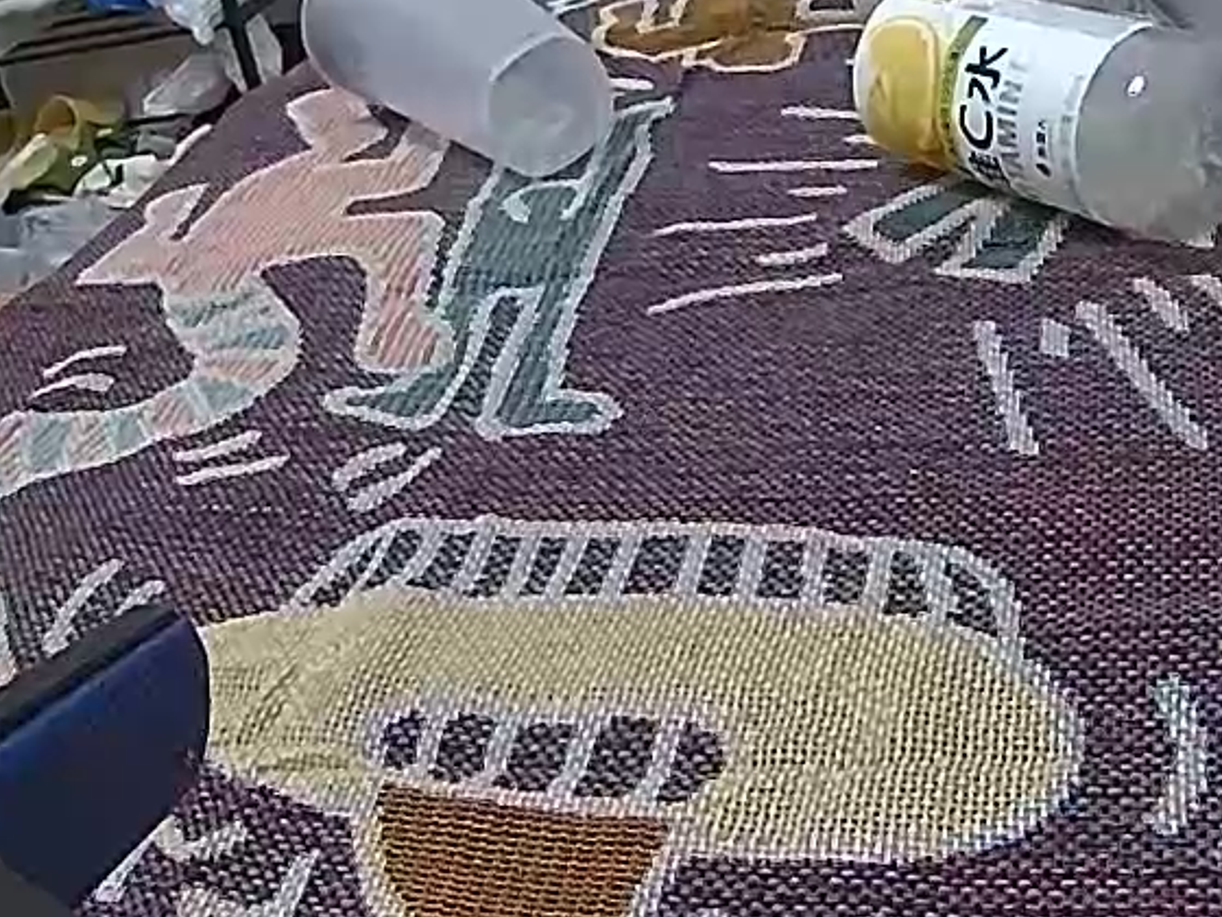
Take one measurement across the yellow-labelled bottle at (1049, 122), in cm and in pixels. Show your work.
Actual size ≈ 6.0 cm
Opposite edges: (1025, 200), (1086, 6)
Size in pixels = √((1086 − 1025)² + (200 − 6)²) = 203 px
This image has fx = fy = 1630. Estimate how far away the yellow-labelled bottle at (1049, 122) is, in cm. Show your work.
Distance = focal length × actual size ÷ size in pixels = 1630 × 6.0 ÷ 203 = 48.2 cm
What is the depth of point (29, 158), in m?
2.074
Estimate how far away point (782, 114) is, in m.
0.606
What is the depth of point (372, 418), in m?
0.468
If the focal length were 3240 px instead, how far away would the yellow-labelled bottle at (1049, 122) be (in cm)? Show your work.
Distance = focal length × actual size ÷ size in pixels = 3240 × 6.0 ÷ 203 = 95.8 cm
